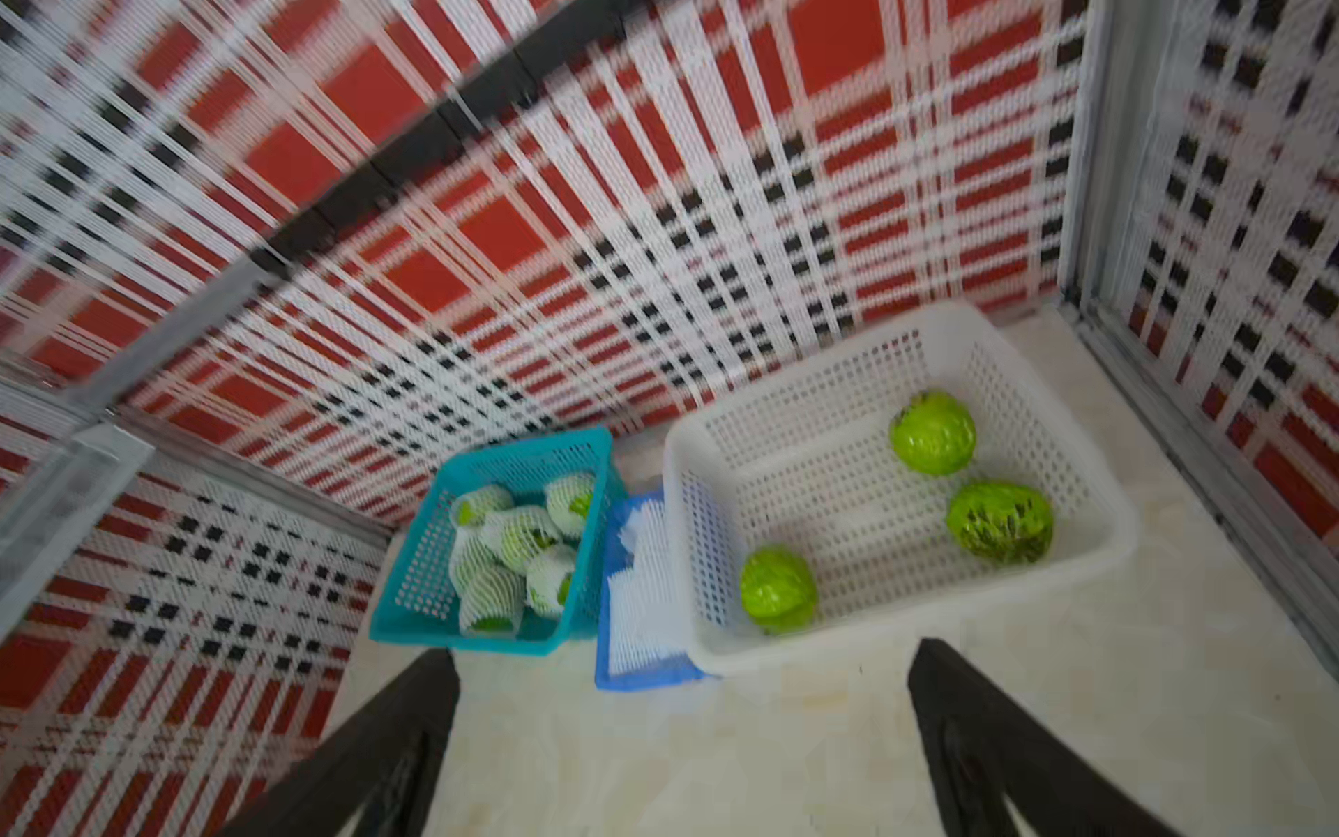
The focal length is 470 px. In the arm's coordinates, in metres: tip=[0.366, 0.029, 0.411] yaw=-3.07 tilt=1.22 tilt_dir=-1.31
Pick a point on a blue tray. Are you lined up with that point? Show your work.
Blue tray: at (676, 669)
Going straight down, the gripper lands at: (911, 804)
Gap right in the image ~ -0.176 m
Gap up in the image ~ 0.095 m
Image right, in the arm's axes = (cos(yaw), sin(yaw)) = (cos(-3.07), sin(-3.07)) = (-0.997, -0.072)
Image up, in the arm's axes = (-sin(yaw), cos(yaw)) = (0.072, -0.997)
Move = gap right * image right + gap up * image up = -0.176 * (-0.997, -0.072) + 0.095 * (0.072, -0.997) = (0.182, -0.082) m
Target = tip + move = (0.366, 0.029) + (0.182, -0.082) = (0.548, -0.053) m
Length of the move = sqrt(0.182**2 + (-0.082)**2) = 0.200 m
Lined up (within 0.02 m)? 0.200 >= 0.02, so no
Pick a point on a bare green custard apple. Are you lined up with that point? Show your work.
Bare green custard apple: at (1001, 518)
Going straight down, the gripper lands at: (911, 804)
Gap right in the image ~ 0.125 m
Gap up in the image ~ 0.161 m
Image right, in the arm's axes = (cos(yaw), sin(yaw)) = (cos(-3.07), sin(-3.07)) = (-0.997, -0.072)
Image up, in the arm's axes = (-sin(yaw), cos(yaw)) = (0.072, -0.997)
Move = gap right * image right + gap up * image up = 0.125 * (-0.997, -0.072) + 0.161 * (0.072, -0.997) = (-0.113, -0.170) m
Target = tip + move = (0.366, 0.029) + (-0.113, -0.170) = (0.253, -0.141) m
Length of the move = sqrt((-0.113)**2 + (-0.170)**2) = 0.204 m
Lined up (within 0.02 m)? 0.204 >= 0.02, so no
